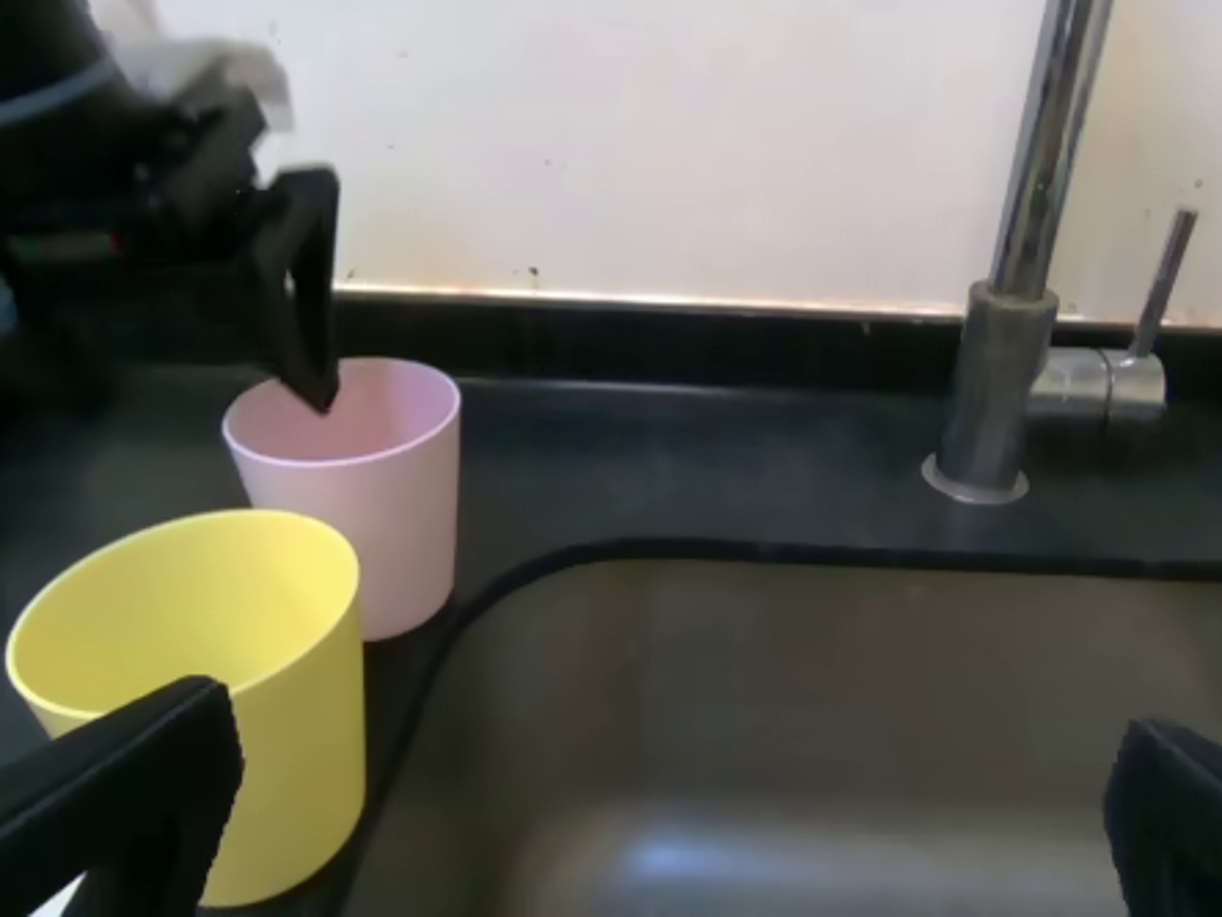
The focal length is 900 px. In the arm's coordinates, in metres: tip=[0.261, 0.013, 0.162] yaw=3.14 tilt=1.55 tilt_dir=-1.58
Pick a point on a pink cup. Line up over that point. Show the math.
Pink cup: at (350, 486)
Spot straight below the gripper: below the picture
Offset right in the picture ≈ -0.105 m
Offset up in the picture ≈ 0.167 m
Picture right, in the arm's axes = (cos(yaw), sin(yaw)) = (cos(3.14), sin(3.14)) = (-1.000, 0.002)
Picture up, in the arm's axes = (-sin(yaw), cos(yaw)) = (-0.002, -1.000)
Move = offset right · picture right + offset up · picture up = -0.105 · (-1.000, 0.002) + 0.167 · (-0.002, -1.000) = (0.105, -0.167) m
Target = tip + move = (0.261, 0.013) + (0.105, -0.167) = (0.366, -0.154) m
Distance to move = √(0.105² + (-0.167)²) = 0.197 m
Lined up before moving (within 0.02 m)? 0.197 ≥ 0.02, so no
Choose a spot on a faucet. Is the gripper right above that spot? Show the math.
Faucet: at (1041, 202)
Spot straight below the gripper: below the picture
Offset right in the picture ≈ 0.140 m
Offset up in the picture ≈ 0.285 m
Picture right, in the arm's axes = (cos(yaw), sin(yaw)) = (cos(3.14), sin(3.14)) = (-1.000, 0.002)
Picture up, in the arm's axes = (-sin(yaw), cos(yaw)) = (-0.002, -1.000)
Move = offset right · picture right + offset up · picture up = 0.140 · (-1.000, 0.002) + 0.285 · (-0.002, -1.000) = (-0.141, -0.285) m
Target = tip + move = (0.261, 0.013) + (-0.141, -0.285) = (0.120, -0.272) m
Distance to move = √((-0.141)² + (-0.285)²) = 0.318 m
Lined up (within 0.02 m)? 0.318 ≥ 0.02, so no
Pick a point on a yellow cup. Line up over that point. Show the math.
Yellow cup: at (202, 656)
Spot straight below the gripper: below the picture
Offset right in the picture ≈ -0.139 m
Offset up in the picture ≈ 0.122 m
Picture right, in the arm's axes = (cos(yaw), sin(yaw)) = (cos(3.14), sin(3.14)) = (-1.000, 0.002)
Picture up, in the arm's axes = (-sin(yaw), cos(yaw)) = (-0.002, -1.000)
Move = offset right · picture right + offset up · picture up = -0.139 · (-1.000, 0.002) + 0.122 · (-0.002, -1.000) = (0.139, -0.122) m
Target = tip + move = (0.261, 0.013) + (0.139, -0.122) = (0.400, -0.109) m
Distance to move = √(0.139² + (-0.122)²) = 0.185 m
Lined up before moving (within 0.02 m)? 0.185 ≥ 0.02, so no
